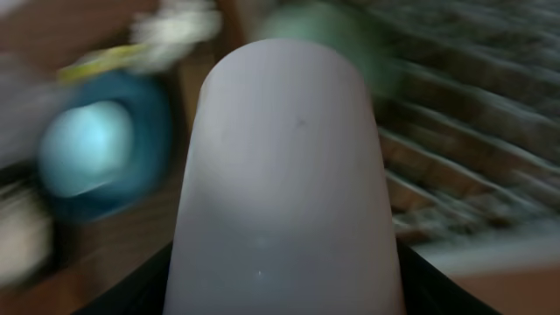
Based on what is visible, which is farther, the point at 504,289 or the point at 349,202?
the point at 504,289

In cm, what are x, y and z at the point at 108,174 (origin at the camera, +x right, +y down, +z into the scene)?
(-22.7, 2.5, 37.9)

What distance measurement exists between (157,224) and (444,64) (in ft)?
1.300

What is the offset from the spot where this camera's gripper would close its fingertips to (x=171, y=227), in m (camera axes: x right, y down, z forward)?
(-0.141, 0.060, 0.282)

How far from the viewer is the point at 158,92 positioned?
40.7 cm

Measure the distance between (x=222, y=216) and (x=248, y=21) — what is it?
0.369m

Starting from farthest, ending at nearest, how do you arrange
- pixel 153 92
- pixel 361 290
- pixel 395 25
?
pixel 153 92 > pixel 395 25 > pixel 361 290

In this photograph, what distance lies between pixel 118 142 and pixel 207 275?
36.8 centimetres

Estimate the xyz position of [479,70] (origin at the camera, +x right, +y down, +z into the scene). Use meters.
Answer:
(0.202, -0.085, 0.280)

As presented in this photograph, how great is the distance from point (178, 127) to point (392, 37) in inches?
11.41

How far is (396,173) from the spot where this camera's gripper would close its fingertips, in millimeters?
239

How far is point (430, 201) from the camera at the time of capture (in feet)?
0.931

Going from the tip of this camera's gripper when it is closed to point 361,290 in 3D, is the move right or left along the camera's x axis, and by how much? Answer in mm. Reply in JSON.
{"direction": "right", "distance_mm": 20}

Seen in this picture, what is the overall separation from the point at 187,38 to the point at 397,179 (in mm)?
332

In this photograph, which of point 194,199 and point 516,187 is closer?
point 194,199

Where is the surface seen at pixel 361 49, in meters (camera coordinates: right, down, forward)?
(0.094, -0.118, 0.314)

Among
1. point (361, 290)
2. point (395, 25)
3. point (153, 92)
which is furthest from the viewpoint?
point (153, 92)

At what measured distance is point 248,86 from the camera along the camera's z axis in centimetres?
8.7

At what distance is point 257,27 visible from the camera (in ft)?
1.234

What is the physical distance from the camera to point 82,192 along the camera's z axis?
15.11 inches

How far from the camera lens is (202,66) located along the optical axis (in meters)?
0.392

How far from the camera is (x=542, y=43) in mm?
261

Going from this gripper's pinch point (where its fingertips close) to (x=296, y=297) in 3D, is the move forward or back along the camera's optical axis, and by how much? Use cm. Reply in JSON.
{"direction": "back", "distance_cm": 3.2}

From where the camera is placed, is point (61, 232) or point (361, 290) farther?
point (61, 232)

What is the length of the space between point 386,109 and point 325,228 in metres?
0.269

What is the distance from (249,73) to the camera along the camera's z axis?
0.089m

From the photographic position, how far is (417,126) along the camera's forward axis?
295 millimetres
